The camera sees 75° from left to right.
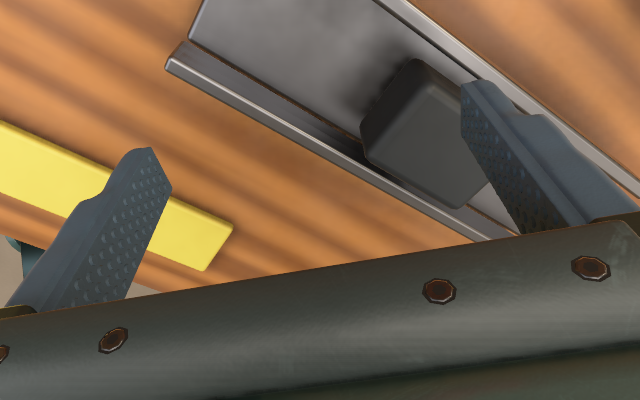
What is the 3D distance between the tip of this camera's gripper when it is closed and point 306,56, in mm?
72

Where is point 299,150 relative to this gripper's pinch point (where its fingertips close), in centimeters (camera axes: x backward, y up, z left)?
(-9.9, 0.8, 0.7)

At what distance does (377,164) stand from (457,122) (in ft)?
0.125

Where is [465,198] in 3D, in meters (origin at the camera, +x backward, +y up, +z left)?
(-0.199, 0.001, -0.070)

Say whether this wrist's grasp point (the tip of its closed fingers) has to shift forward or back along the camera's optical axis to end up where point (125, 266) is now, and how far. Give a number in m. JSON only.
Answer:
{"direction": "back", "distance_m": 0.029}

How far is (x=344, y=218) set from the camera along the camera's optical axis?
28.3cm

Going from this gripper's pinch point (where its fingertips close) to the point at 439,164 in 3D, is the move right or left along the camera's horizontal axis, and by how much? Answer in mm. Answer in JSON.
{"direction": "right", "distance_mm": 59}

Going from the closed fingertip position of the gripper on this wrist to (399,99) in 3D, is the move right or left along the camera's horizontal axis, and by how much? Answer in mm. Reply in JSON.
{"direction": "right", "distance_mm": 39}

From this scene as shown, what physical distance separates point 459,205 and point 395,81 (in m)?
0.067

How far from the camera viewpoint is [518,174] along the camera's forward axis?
10.1 cm

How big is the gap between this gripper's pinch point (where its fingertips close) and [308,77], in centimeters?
7.2

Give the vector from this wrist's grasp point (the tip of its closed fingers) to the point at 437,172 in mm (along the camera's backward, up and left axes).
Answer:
(-38, -9, -59)

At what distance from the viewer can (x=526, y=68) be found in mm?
222

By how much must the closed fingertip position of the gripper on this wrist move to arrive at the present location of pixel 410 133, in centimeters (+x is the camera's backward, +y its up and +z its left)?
(-2.6, 0.6, -4.4)

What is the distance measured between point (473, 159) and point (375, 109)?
5.0cm

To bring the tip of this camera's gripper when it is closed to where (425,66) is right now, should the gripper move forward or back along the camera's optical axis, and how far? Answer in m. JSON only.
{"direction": "forward", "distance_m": 0.030}

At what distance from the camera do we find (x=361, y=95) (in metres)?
0.217

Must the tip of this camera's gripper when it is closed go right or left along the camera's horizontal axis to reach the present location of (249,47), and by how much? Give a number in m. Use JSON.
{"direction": "left", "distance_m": 0.029}

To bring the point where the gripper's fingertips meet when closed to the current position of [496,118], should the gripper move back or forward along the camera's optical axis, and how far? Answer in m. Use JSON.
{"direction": "back", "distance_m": 0.034}

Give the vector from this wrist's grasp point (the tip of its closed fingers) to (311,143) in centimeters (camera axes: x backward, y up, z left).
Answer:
(-4.6, 0.5, -0.1)
